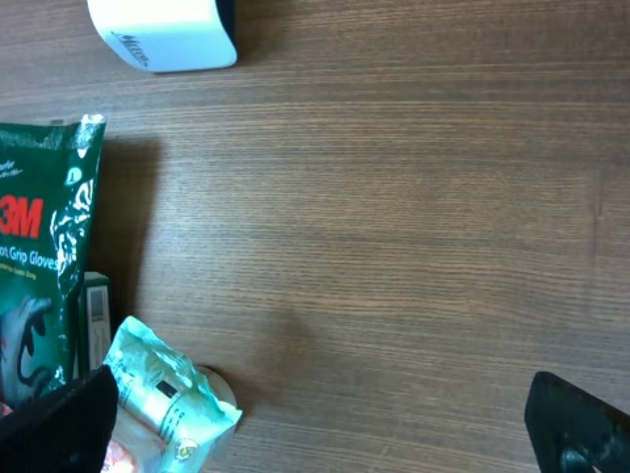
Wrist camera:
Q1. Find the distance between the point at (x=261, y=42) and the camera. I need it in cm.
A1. 31.9 centimetres.

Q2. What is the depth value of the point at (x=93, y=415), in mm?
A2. 87 millimetres.

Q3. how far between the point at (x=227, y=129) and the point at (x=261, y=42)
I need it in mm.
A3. 70 millimetres.

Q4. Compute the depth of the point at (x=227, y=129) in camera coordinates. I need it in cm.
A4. 32.3 centimetres.

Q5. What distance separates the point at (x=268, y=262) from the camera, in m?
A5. 0.314 metres.

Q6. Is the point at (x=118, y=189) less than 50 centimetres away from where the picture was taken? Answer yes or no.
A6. Yes.

